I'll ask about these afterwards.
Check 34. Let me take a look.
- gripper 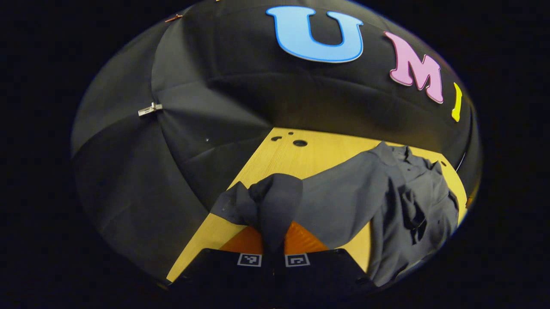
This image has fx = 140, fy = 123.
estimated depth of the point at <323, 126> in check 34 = 58.0 centimetres
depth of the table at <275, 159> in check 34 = 44.5 centimetres
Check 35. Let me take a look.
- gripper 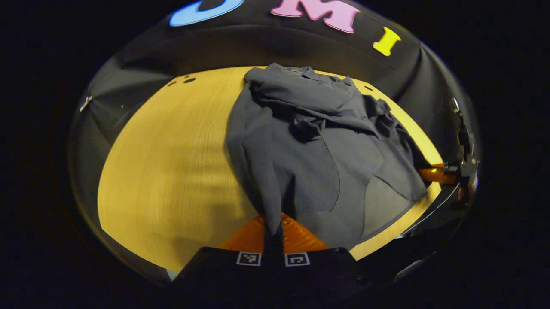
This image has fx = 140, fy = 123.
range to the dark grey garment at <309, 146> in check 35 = 19.4 centimetres
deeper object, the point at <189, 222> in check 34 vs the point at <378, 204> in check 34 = the point at <189, 222> in check 34
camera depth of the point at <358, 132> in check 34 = 54.3 centimetres
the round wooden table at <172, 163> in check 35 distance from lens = 16.6 centimetres
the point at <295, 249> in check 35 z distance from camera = 7.3 centimetres
